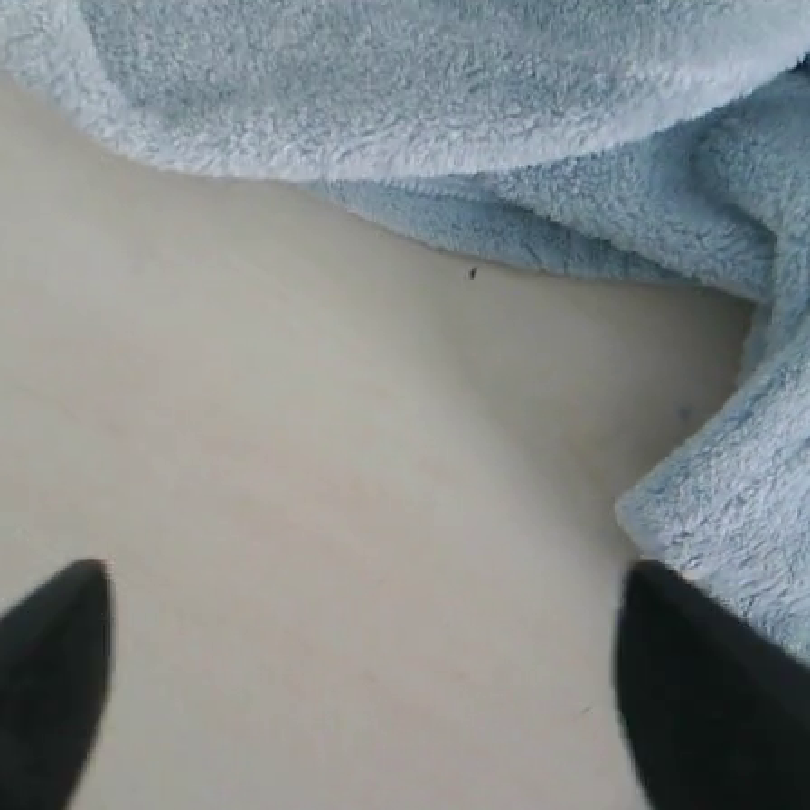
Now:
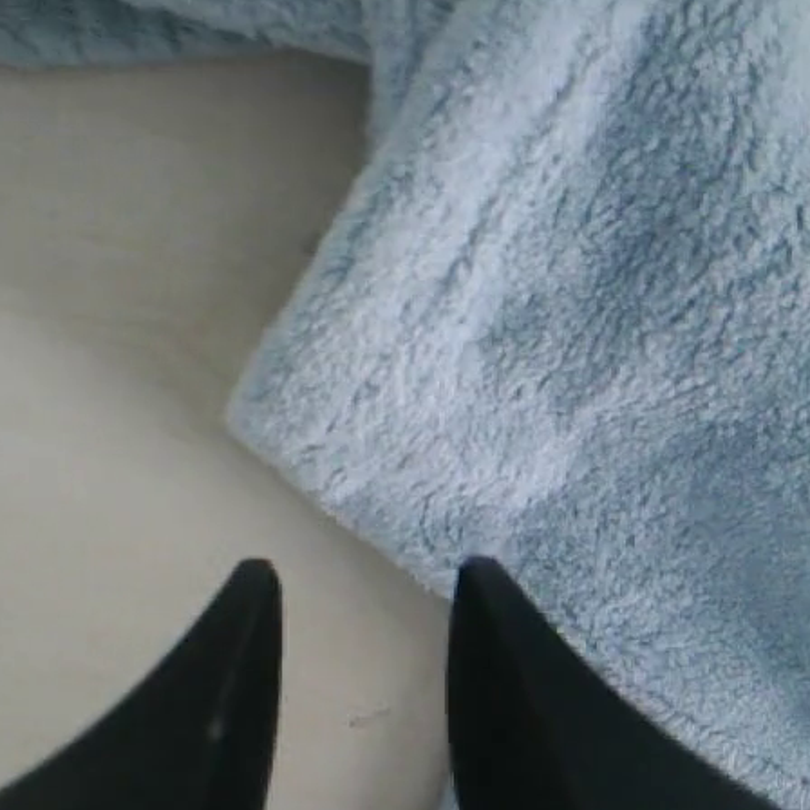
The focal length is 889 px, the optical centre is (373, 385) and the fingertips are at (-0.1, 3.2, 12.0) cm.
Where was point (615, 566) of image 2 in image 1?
out of view
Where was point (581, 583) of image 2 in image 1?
out of view
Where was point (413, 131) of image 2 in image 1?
[806, 346]
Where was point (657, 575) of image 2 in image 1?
out of view
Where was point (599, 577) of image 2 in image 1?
out of view
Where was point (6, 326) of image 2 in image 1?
[467, 422]
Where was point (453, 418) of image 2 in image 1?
[789, 538]
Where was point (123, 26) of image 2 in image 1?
[598, 257]
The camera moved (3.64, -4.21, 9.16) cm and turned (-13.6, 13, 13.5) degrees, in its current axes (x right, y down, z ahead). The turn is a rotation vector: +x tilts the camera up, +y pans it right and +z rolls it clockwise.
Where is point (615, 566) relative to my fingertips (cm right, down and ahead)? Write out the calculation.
Same point in image 1: out of view, so can't triangulate
Estimated depth ≈ 17.3 cm
Right of the camera = (x - centre x) * depth / focal length = (615 - 373) * 17.3 / 889 = 4.7 cm
Down from the camera = (y - centre y) * depth / focal length = (566 - 385) * 17.3 / 889 = 3.5 cm
Offset = (right, down, depth) - fingertips = (4.7, 3.5, 17.3) - (-0.1, 3.2, 12.0) = (4.8, 0.3, 5.3) cm
Between the fingers? no
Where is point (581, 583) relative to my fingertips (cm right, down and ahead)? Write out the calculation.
Same point in image 1: out of view, so can't triangulate
Estimated depth ≈ 17.4 cm
Right of the camera = (x - centre x) * depth / focal length = (581 - 373) * 17.4 / 889 = 4.1 cm
Down from the camera = (y - centre y) * depth / focal length = (583 - 385) * 17.4 / 889 = 3.9 cm
Offset = (right, down, depth) - fingertips = (4.1, 3.9, 17.4) - (-0.1, 3.2, 12.0) = (4.2, 0.7, 5.4) cm
Between the fingers? no
